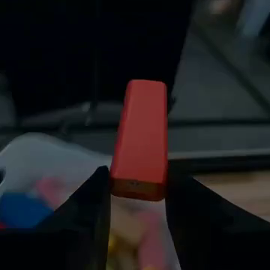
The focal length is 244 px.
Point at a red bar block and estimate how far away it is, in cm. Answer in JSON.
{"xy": [140, 135], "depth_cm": 11.4}
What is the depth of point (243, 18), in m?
3.032
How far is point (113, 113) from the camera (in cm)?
178.7
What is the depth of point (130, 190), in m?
0.099
